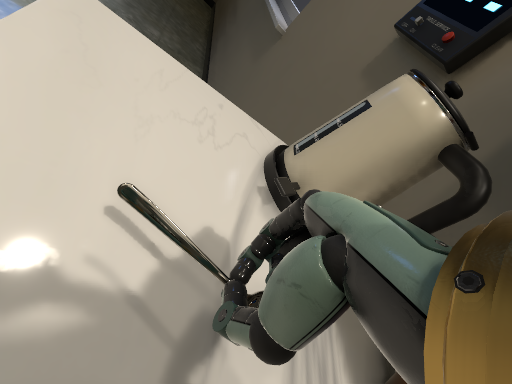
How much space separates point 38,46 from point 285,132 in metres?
0.817

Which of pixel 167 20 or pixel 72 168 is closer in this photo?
pixel 72 168

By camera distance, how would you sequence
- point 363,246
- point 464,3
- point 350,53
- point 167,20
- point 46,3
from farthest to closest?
point 167,20 → point 350,53 → point 464,3 → point 46,3 → point 363,246

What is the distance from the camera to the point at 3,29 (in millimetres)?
184

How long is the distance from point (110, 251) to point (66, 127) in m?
0.101

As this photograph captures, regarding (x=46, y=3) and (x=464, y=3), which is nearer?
(x=46, y=3)

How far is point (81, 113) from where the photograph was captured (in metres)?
0.194

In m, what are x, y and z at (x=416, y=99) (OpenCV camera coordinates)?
(0.171, -0.098, 0.255)

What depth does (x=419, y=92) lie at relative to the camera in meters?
0.255

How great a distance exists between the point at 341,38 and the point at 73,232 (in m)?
1.083

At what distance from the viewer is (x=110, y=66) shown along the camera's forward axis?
9.67 inches

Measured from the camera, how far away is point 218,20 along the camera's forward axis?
10.197 feet

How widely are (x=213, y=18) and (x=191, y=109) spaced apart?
3944 mm

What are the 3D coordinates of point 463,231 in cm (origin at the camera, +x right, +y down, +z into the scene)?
(36.4, 6.9, 42.0)

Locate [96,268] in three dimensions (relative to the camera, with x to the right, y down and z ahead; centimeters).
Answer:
(-9.7, 4.7, 14.6)

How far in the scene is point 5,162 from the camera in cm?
14.2

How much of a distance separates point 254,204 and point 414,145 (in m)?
0.190

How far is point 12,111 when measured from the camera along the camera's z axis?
0.159 m

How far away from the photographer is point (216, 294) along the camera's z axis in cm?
19.5

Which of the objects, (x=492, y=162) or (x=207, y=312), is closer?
(x=207, y=312)

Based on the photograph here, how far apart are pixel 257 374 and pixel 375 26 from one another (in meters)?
1.014

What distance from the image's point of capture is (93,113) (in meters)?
0.202

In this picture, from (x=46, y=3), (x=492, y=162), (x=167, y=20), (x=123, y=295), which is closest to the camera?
(x=123, y=295)
